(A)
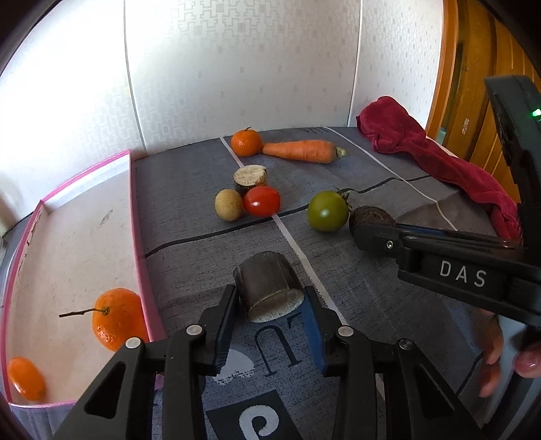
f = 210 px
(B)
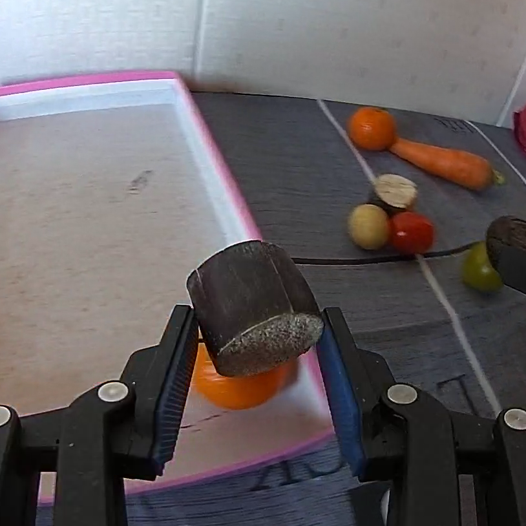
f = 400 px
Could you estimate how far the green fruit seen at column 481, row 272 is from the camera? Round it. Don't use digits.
twenty-one centimetres
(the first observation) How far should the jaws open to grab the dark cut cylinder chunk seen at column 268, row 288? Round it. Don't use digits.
three centimetres
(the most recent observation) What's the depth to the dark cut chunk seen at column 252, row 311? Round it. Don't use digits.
ten centimetres
